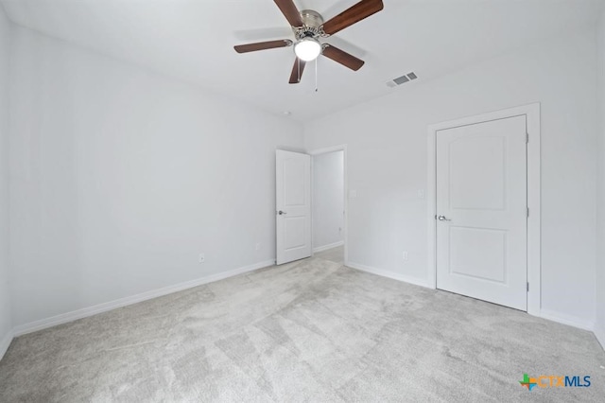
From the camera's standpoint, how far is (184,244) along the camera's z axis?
3.05 m

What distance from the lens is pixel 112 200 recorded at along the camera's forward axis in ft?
8.21

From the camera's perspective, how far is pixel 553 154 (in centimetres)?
219

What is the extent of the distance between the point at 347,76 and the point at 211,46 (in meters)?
1.57

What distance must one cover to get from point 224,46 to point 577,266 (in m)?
3.94

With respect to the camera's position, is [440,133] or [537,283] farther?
[440,133]

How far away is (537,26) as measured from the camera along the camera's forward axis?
203 centimetres

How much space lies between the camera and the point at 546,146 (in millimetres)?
2225

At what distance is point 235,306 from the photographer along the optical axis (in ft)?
8.21

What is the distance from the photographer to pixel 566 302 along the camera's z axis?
2123 millimetres

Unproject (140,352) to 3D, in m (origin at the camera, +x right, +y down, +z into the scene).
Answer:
(-1.27, 1.18, 1.79)

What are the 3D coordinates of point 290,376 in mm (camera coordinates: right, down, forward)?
(-79, 1171, 1528)

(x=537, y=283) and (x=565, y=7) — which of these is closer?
(x=565, y=7)

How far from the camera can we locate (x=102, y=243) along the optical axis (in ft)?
8.00

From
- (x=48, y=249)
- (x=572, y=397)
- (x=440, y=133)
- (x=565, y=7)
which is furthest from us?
(x=440, y=133)

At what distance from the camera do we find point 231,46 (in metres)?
2.29

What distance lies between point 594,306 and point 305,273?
295 cm

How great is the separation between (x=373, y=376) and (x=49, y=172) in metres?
3.29

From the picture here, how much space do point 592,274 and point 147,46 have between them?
15.5 feet

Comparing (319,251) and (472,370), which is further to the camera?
(319,251)

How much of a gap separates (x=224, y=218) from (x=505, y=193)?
353 centimetres

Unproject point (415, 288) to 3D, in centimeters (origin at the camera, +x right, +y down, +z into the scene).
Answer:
(147, 112, 296)

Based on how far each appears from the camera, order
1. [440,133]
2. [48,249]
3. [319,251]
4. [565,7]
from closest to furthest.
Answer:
1. [565,7]
2. [48,249]
3. [440,133]
4. [319,251]
